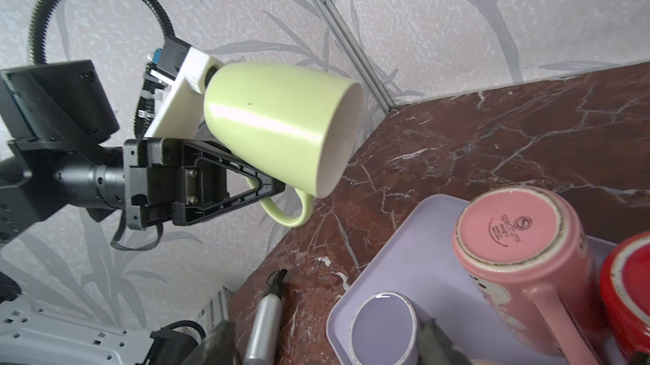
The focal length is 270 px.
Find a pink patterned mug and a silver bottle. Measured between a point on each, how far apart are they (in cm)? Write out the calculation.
Pink patterned mug: pixel (521, 244), depth: about 19.6 cm
Silver bottle: pixel (264, 335), depth: about 44.4 cm
Offset across the image: about 31.0 cm
Depth offset = 44.4 - 19.6 = 24.8 cm
Distance = sqrt(offset across the image^2 + depth offset^2) = sqrt(31.0^2 + 24.8^2) = 39.7 cm
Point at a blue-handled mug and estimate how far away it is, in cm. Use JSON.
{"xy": [386, 320], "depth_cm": 25.8}
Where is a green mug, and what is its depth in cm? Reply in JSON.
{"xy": [283, 114], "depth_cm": 17.0}
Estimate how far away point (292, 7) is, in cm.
74.2
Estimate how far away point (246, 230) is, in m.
0.766
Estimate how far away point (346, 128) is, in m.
0.195
